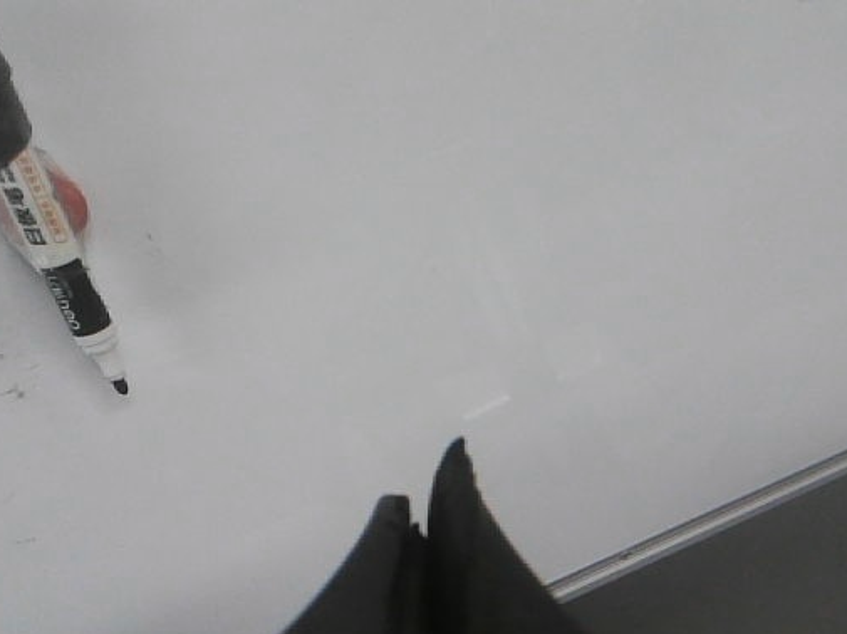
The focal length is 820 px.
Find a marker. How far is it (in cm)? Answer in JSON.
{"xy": [39, 202], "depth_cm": 26.9}
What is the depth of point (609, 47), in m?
0.33
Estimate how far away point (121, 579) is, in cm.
37.0
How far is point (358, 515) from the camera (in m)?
0.40
